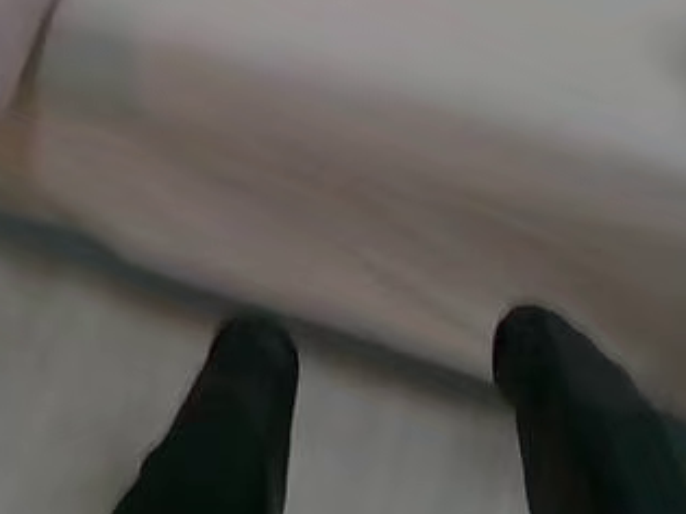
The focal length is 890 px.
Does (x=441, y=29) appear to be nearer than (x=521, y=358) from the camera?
No

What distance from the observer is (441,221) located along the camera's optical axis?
0.41 m

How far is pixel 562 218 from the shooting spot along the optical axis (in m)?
0.38

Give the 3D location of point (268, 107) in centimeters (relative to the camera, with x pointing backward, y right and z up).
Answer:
(-38.0, -3.2, 6.5)

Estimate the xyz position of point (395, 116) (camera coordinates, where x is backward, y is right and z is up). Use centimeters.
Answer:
(-37.0, 2.2, 5.9)

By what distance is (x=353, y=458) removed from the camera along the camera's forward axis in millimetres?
749

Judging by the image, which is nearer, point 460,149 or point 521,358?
point 521,358

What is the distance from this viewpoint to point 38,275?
85.7 cm

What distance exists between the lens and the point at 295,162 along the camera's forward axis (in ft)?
1.31

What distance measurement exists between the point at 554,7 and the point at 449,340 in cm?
20.5

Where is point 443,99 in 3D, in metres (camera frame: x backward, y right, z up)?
(-0.368, 0.042, 0.066)

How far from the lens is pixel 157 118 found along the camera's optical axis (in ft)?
1.31

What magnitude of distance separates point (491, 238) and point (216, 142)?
0.436 feet

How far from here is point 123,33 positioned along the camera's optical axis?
0.39 meters

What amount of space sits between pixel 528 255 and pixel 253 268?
0.16 m

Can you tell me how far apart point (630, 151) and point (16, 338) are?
65.3 centimetres

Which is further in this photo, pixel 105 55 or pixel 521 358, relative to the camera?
pixel 105 55

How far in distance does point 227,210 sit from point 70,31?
11.8cm

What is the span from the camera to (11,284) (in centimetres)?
85.4

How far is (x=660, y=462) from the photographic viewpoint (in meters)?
0.07

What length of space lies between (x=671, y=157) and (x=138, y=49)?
229 millimetres
